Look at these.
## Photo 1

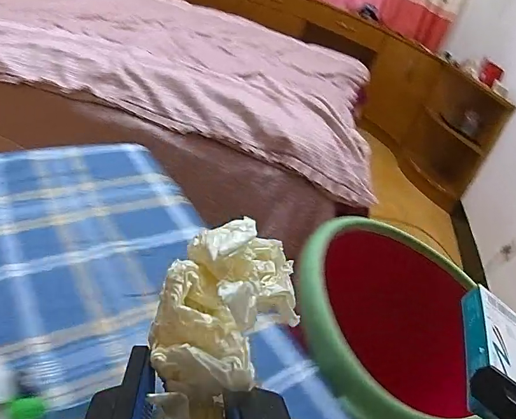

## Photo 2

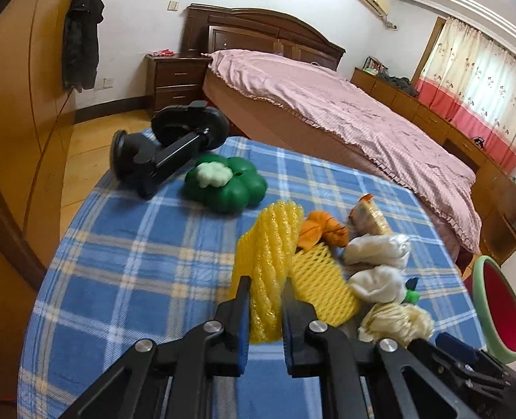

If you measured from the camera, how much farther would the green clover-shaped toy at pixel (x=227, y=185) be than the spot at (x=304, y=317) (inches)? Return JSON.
{"answer_in": 6.2}
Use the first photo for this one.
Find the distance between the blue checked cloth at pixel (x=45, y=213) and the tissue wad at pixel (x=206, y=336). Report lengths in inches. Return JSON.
{"answer_in": 10.1}
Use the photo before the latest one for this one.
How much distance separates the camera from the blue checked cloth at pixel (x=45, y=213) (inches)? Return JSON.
{"answer_in": 11.4}
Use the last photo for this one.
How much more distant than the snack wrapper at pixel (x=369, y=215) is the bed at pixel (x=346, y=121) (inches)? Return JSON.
{"answer_in": 26.6}
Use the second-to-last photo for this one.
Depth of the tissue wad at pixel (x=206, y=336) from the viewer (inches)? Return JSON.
{"answer_in": 3.7}
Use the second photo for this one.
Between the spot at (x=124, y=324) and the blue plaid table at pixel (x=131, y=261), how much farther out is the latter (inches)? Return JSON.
{"answer_in": 1.6}
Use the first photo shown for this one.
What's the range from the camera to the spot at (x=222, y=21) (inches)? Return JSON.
{"answer_in": 70.8}
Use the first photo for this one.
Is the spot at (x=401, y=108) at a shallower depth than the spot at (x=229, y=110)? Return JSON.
{"answer": false}
